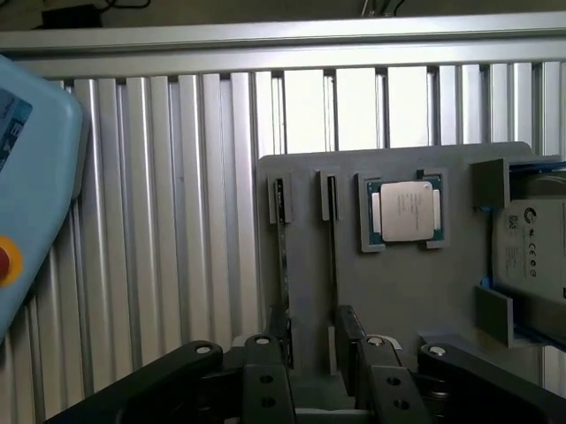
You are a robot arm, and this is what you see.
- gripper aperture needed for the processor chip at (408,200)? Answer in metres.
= 0.041
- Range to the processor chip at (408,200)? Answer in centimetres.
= 24.8
